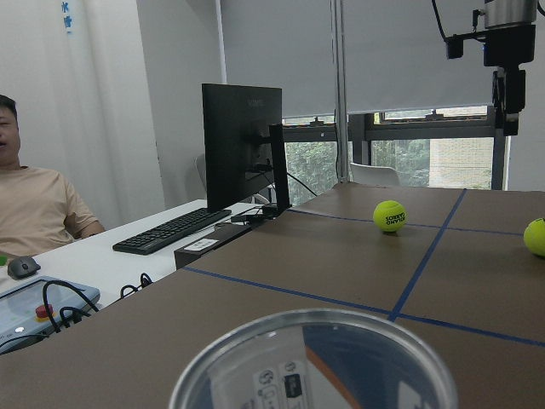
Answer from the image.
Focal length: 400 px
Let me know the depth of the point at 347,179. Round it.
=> approx. 137 cm
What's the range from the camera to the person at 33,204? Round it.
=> approx. 145 cm
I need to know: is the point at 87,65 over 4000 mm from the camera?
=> nope
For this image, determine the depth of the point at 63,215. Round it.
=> approx. 155 cm
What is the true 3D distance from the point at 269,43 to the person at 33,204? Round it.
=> approx. 150 cm
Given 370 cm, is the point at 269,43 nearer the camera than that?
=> yep
